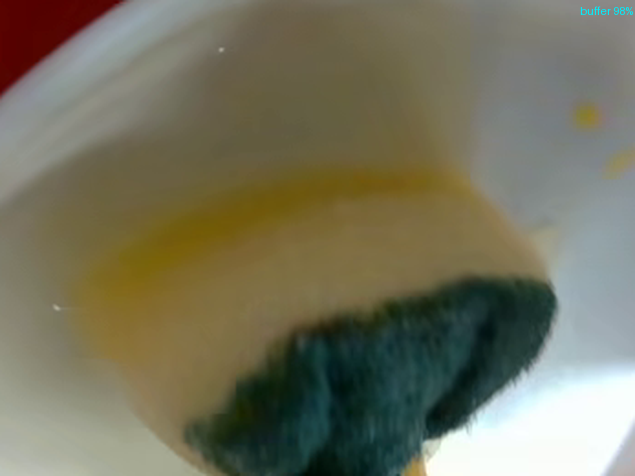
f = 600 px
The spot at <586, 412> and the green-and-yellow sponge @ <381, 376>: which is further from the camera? The spot at <586, 412>.
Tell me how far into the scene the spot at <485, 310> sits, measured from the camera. 98 mm.
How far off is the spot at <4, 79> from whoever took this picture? 66 mm.
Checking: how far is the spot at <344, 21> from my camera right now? 76 mm.
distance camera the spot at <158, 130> 73 mm.
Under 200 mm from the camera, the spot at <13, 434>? Yes.
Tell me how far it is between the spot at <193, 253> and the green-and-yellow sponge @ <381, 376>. 33 mm.
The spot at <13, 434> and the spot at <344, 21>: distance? 70 mm.
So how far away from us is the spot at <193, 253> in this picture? 83 mm.
